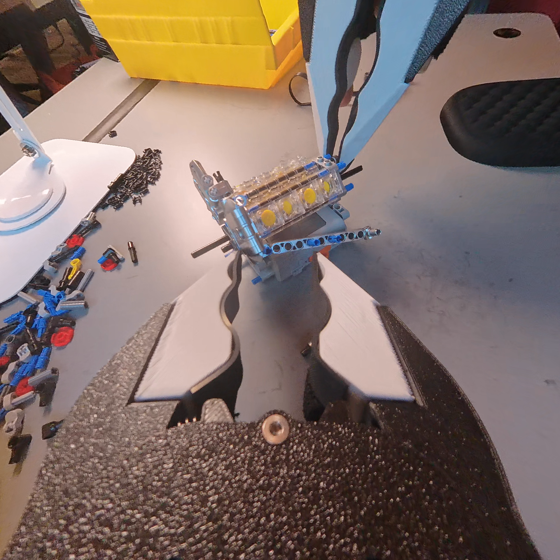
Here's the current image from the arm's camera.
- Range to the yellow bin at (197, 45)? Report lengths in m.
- Looks like 0.322 m.
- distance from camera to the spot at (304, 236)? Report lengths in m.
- It's about 0.160 m away.
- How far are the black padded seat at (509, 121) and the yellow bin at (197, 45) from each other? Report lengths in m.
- I'd say 0.390 m.
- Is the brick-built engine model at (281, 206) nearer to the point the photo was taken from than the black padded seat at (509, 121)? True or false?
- true
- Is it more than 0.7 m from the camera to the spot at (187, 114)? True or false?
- false
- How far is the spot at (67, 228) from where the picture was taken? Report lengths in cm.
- Roughly 24.6 cm.
